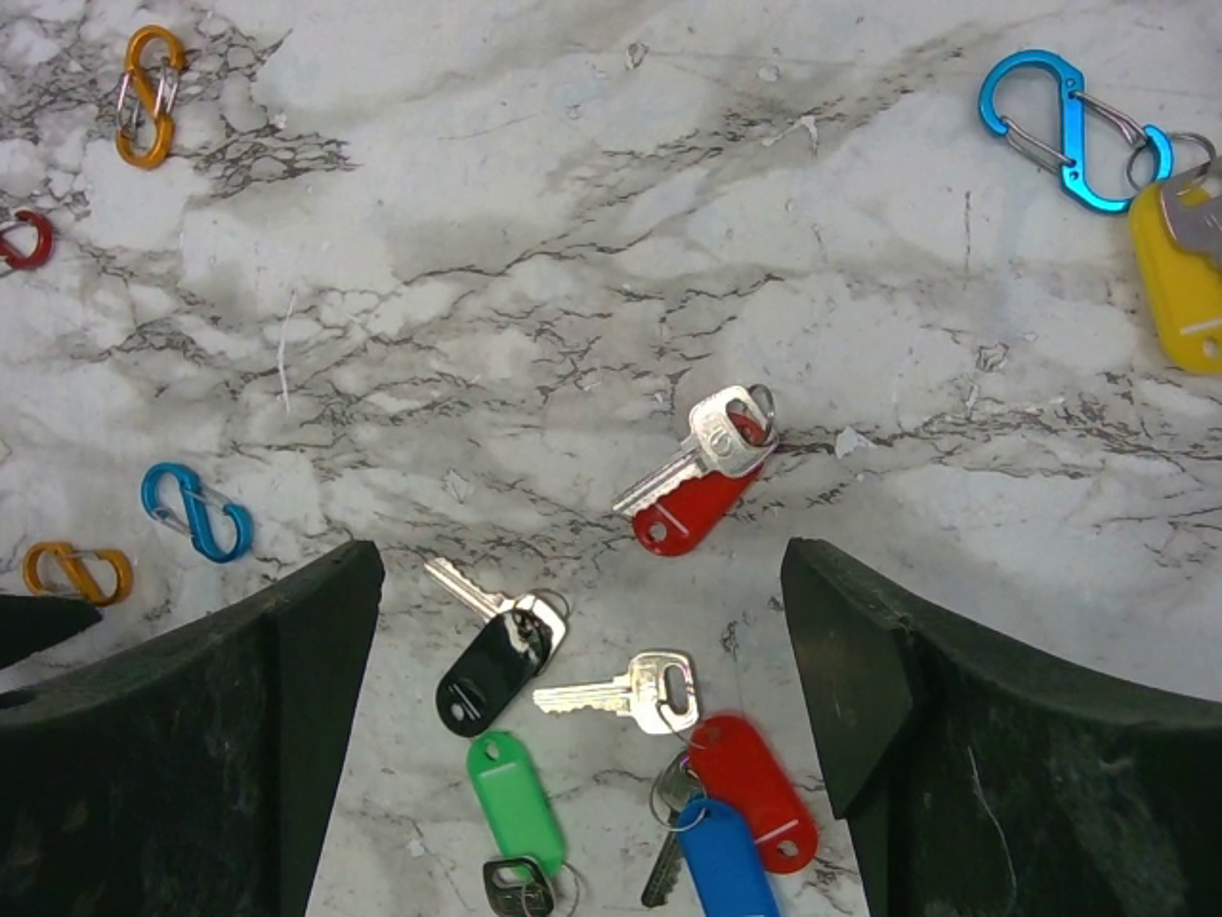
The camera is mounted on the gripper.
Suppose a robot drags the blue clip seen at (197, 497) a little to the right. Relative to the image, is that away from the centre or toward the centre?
toward the centre
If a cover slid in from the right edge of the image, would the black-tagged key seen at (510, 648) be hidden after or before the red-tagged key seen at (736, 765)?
after
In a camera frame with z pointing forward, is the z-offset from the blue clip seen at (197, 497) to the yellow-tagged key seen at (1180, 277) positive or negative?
negative
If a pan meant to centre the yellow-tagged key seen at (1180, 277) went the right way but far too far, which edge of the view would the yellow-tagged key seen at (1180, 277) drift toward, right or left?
left
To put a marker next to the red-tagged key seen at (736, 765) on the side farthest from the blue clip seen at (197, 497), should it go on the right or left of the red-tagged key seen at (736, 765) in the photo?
right
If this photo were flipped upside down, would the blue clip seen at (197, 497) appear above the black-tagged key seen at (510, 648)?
no
